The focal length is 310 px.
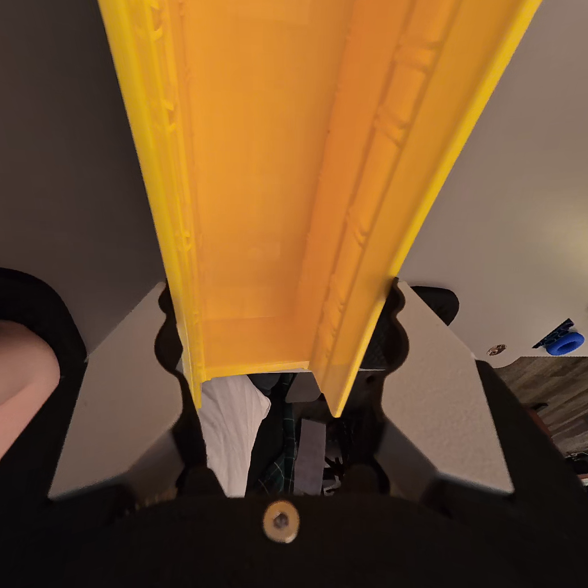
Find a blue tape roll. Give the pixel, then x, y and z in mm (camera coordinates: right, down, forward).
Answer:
[565, 346], at (576, 114, 680)

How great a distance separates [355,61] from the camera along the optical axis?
15.7cm

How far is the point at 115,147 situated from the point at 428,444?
0.29 meters

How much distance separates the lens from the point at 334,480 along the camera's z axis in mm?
2553

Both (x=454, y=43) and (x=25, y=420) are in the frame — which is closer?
(x=454, y=43)

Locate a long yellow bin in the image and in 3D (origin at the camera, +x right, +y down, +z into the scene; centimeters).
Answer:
[256, 131], at (-2.2, -9.3, 18.4)

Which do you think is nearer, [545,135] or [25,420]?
[545,135]

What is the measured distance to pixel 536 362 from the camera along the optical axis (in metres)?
2.26

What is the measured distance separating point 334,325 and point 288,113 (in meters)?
0.13

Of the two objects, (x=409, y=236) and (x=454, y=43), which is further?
(x=409, y=236)

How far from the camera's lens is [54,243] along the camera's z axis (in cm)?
29.6

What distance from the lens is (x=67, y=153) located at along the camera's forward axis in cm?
24.6

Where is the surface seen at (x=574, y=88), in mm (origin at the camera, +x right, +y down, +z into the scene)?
(237, -173, 279)

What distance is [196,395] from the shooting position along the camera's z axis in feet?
0.62

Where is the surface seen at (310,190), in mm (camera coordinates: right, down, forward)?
(11, -68, 212)

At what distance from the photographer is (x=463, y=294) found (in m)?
0.46

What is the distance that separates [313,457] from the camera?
79.61 inches

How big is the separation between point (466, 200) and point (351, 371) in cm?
26.2

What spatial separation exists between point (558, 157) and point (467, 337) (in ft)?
1.01
